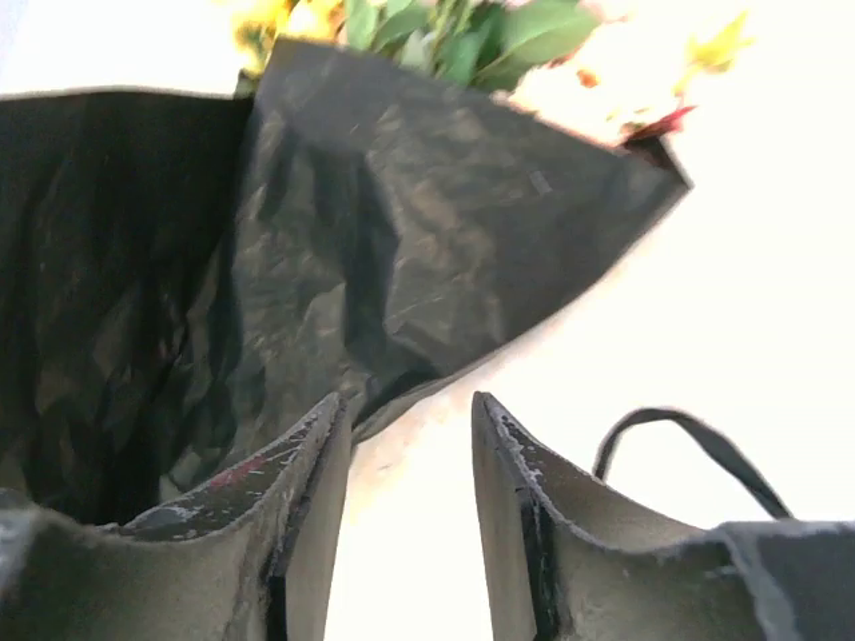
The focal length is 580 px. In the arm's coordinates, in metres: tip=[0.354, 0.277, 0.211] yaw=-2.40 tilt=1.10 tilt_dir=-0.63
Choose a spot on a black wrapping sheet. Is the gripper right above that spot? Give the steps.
Black wrapping sheet: pixel (159, 263)
Spot straight below the gripper: (541, 423)
Offset right in the picture ≈ -0.224 m
Offset up in the picture ≈ 0.098 m
Picture right, in the arm's axes = (cos(yaw), sin(yaw)) = (cos(-2.40), sin(-2.40)) = (-0.737, -0.675)
Picture up, in the arm's axes = (-sin(yaw), cos(yaw)) = (0.675, -0.737)
Move = offset right * picture right + offset up * picture up = -0.224 * (-0.737, -0.675) + 0.098 * (0.675, -0.737) = (0.231, 0.079) m
New position = tip + move = (0.354, 0.277) + (0.231, 0.079) = (0.585, 0.356) m
Length of the move = sqrt(0.231^2 + 0.079^2) = 0.244 m
Lined up (within 0.02 m)? 0.244 >= 0.02, so no
